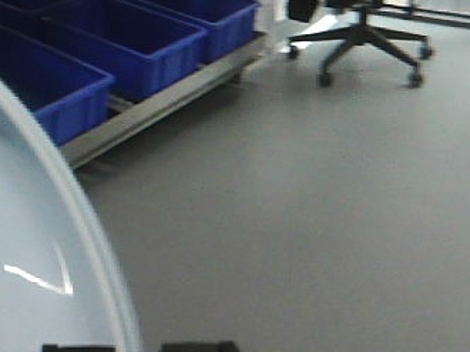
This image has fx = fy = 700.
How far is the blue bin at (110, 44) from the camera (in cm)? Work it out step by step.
Real size ≈ 58.8 cm
Edge pixels: (46, 23), (191, 71)
Size in the image = √((191 − 46)² + (71 − 23)²) = 153 px
Distance = focal length × real size / size in the image = 700 × 58.8 / 153 = 269.0 cm
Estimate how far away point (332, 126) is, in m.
2.603
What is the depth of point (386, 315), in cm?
166.2
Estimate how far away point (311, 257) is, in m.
1.887
